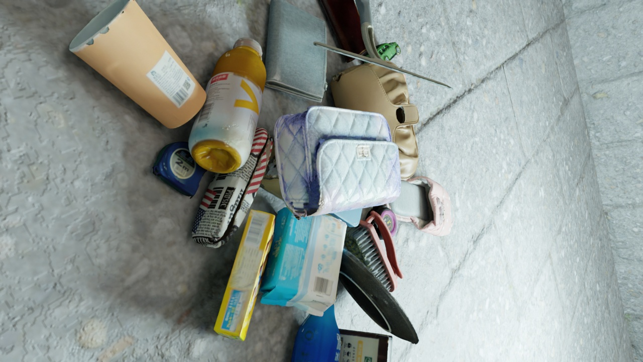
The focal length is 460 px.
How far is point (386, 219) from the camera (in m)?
0.778
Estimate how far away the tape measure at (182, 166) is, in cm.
52.0
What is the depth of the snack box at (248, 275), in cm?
54.1
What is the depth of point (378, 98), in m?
0.715
